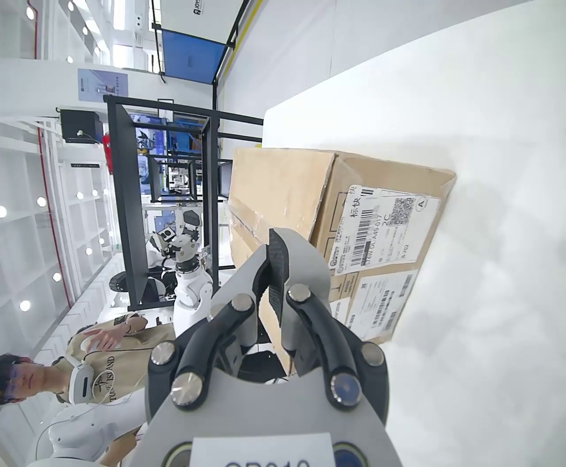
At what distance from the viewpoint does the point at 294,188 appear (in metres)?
0.205

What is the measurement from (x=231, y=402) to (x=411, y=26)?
133.4 centimetres

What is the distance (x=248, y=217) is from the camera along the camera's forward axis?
0.349 m

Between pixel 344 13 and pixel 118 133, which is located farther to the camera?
pixel 344 13

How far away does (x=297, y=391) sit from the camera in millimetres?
62

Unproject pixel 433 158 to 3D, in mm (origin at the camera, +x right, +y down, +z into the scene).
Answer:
(185, -89, 233)

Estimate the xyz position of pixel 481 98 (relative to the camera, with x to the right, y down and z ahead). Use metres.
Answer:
(0.203, -0.133, 0.183)

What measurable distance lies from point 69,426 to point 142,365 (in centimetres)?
52.9

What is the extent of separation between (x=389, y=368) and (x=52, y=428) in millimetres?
696

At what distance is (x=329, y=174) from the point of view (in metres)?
0.160

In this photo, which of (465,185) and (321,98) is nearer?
(465,185)

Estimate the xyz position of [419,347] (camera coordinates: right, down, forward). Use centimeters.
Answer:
(18.5, 14.1, 26.0)

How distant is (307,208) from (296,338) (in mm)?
119

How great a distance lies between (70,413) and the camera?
0.464 metres

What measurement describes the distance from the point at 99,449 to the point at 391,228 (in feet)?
2.444

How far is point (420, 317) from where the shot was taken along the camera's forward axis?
25.9 cm

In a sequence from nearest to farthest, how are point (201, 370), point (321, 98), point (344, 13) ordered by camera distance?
point (201, 370) < point (321, 98) < point (344, 13)

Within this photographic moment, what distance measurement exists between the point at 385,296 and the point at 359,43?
1418mm

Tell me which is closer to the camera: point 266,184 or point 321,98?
point 266,184

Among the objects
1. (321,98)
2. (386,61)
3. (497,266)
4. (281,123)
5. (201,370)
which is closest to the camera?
(201,370)

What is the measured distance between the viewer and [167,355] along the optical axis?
6.8cm

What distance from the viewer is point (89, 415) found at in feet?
1.530

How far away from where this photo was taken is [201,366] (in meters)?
0.063
